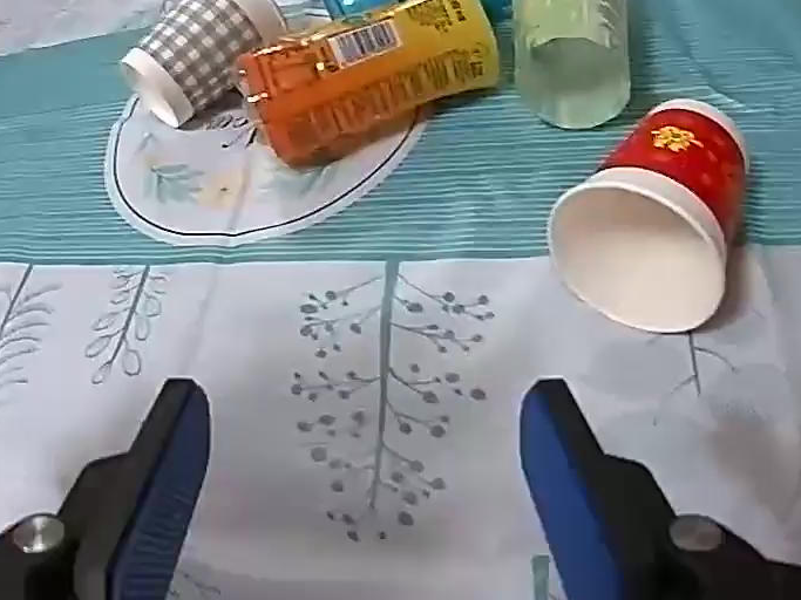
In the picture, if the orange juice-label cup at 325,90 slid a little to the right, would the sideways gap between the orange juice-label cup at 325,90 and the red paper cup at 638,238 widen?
no
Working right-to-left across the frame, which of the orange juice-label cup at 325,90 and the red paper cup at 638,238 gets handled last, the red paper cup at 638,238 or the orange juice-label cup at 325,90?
the orange juice-label cup
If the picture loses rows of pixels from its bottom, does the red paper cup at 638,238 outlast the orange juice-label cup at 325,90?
no
